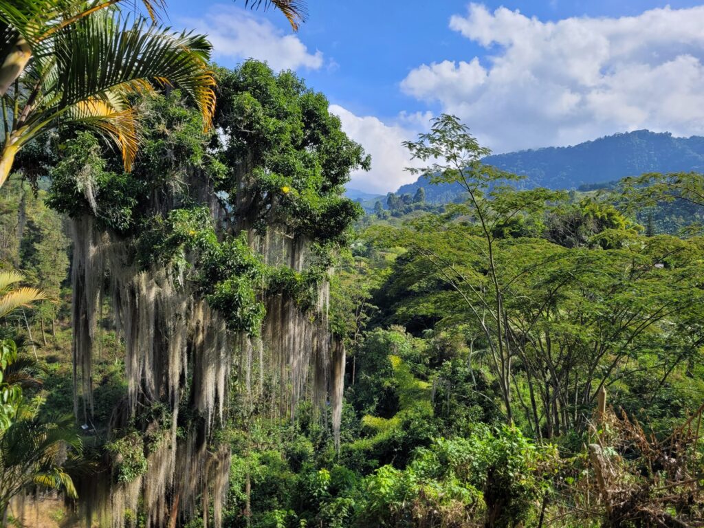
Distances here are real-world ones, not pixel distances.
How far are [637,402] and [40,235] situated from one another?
104ft

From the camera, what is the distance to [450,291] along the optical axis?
33.0ft

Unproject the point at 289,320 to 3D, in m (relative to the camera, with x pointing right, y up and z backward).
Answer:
(-1.01, -0.91, -6.53)

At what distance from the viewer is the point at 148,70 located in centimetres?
284

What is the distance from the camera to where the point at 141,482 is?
586cm

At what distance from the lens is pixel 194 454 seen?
21.4 ft

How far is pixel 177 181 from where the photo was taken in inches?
222

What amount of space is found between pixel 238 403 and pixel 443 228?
609 cm

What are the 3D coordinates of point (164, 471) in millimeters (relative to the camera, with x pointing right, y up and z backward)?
(-2763, -3067, -5941)

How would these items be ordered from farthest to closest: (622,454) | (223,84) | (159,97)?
1. (223,84)
2. (159,97)
3. (622,454)

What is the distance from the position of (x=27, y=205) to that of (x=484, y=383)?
102 ft

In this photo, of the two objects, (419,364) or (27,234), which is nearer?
(419,364)

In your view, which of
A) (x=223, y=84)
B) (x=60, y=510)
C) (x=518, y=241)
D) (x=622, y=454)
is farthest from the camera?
(x=60, y=510)

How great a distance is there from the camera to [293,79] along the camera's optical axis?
7.55 m

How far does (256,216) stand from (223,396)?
3012mm

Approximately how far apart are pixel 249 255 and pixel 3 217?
95.0 ft

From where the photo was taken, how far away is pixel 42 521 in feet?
38.4

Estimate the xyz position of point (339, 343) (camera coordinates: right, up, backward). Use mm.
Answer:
(-236, -1474, -7477)

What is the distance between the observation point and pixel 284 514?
868 centimetres

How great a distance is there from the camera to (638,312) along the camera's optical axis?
6828mm

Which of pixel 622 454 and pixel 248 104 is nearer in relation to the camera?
pixel 622 454

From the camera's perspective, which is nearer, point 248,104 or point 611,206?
point 248,104

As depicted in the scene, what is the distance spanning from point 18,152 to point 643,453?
24.4ft
